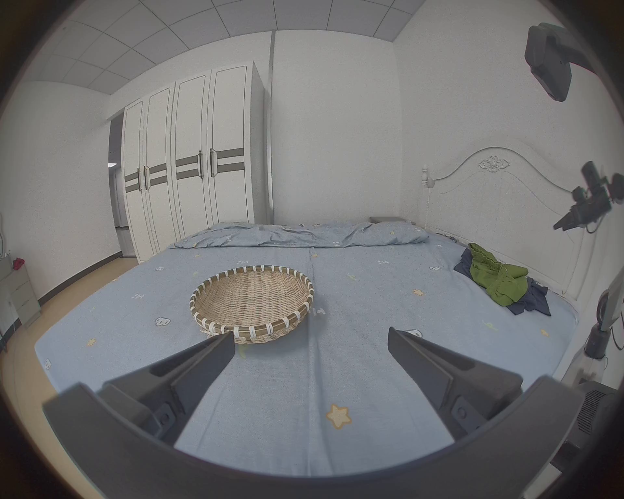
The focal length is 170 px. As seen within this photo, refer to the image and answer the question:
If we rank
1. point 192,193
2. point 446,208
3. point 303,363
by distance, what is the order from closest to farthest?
1. point 303,363
2. point 446,208
3. point 192,193

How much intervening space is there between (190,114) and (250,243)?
1374mm

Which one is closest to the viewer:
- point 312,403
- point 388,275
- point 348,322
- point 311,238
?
point 312,403

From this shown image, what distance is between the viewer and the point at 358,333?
0.33 m

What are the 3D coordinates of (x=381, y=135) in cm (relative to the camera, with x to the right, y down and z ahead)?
(81.2, -132.4, 164.3)

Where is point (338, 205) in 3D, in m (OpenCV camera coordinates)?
(0.311, -0.516, 1.892)

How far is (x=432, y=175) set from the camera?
1.20 meters

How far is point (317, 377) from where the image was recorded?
0.24 meters

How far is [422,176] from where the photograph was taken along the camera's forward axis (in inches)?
51.93

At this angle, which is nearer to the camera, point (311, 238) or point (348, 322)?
point (348, 322)

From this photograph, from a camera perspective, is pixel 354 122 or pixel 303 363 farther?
pixel 354 122

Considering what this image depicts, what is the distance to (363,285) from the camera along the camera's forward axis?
1.708 feet

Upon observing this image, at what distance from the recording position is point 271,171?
1.72m

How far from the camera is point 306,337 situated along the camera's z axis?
1.065ft

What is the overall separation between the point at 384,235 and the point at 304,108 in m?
1.67

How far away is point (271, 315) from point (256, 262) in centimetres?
34.2

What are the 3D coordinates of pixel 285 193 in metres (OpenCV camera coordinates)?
(-0.294, -0.634, 1.826)

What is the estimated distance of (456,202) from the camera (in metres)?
0.97

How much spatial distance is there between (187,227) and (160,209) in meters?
0.36

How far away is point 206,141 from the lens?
44.61 inches

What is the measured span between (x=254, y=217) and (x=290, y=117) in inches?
47.89

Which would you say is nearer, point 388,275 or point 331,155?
point 388,275

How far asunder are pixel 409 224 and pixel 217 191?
1.55 metres
